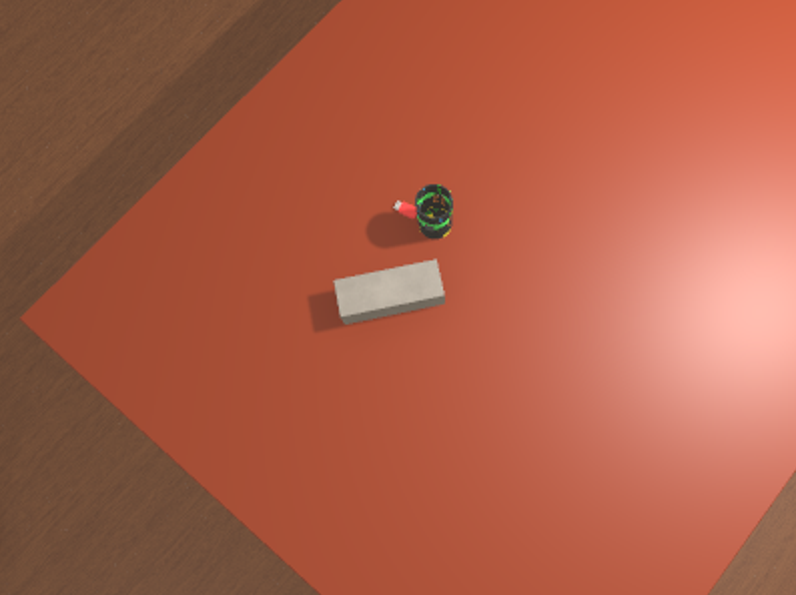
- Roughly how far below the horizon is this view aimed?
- Around 73°
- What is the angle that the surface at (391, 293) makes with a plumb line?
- Around 89°
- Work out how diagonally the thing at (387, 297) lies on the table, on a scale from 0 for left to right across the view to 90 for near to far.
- Around 11°
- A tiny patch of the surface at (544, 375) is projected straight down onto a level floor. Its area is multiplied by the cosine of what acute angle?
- Around 0°
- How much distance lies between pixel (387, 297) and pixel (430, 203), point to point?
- Around 181 mm
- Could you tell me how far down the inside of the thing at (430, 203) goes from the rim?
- Around 84 mm
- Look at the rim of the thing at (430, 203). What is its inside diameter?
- Around 54 mm
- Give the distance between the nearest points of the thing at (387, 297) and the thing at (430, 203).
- Around 51 mm
